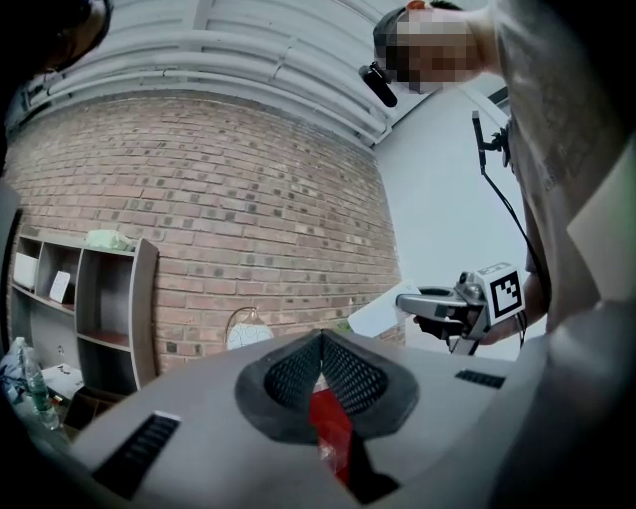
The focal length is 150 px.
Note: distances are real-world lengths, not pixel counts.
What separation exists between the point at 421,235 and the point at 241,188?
1.20 metres

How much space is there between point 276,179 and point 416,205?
1045mm

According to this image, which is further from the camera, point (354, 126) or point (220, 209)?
point (354, 126)

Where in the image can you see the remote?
[383,312]

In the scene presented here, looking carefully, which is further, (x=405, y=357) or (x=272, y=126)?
(x=272, y=126)

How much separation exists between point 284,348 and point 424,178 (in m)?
1.42

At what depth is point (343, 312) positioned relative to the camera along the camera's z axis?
747 millimetres

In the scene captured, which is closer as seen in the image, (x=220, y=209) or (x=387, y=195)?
(x=220, y=209)

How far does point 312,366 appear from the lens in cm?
9.1

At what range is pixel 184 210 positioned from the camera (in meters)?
0.49

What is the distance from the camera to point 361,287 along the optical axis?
0.85 meters

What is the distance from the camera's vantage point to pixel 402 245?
1.11 meters

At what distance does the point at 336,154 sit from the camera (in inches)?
42.16

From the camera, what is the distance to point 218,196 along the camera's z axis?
57.5cm

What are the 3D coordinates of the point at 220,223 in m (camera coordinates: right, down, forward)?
(-0.407, -0.130, 0.558)

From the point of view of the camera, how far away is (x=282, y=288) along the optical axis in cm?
62.6

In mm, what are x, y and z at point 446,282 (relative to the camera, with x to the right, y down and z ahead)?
(842, 184, 803)

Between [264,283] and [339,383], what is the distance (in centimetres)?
56.8
